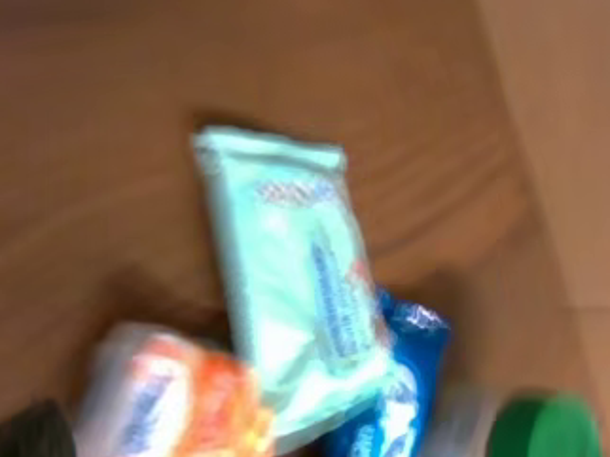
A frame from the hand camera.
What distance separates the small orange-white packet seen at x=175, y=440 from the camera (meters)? About 0.22 m from the camera.
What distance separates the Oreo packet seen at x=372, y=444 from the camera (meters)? About 0.29 m from the camera.
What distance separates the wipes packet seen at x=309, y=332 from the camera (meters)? About 0.27 m from the camera.
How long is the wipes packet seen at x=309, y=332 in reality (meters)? It measures roughly 0.14 m.
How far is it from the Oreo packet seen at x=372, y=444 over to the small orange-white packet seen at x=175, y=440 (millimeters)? 98 mm
